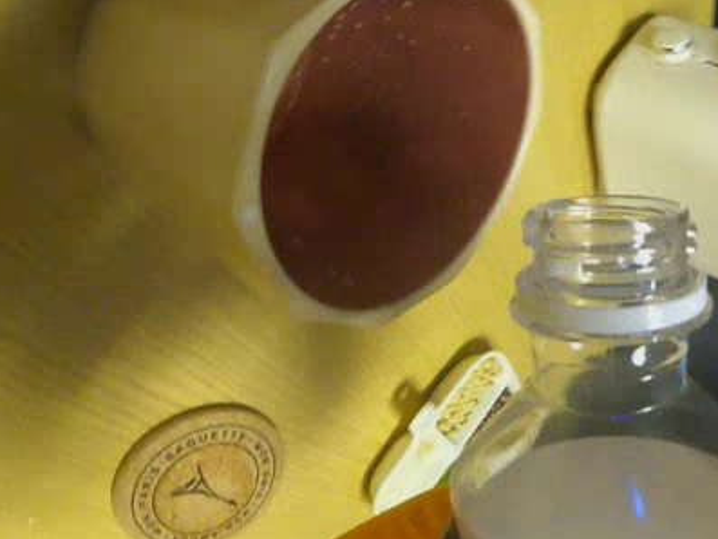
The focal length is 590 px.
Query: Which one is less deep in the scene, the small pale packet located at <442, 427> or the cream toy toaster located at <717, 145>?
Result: the cream toy toaster
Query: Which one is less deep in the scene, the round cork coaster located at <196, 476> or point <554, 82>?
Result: the round cork coaster located at <196, 476>
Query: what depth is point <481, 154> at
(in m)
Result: 0.139 m
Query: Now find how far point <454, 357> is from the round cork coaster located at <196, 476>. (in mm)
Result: 214 mm
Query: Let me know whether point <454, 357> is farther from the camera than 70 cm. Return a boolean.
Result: false
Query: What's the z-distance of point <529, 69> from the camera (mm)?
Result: 123 mm
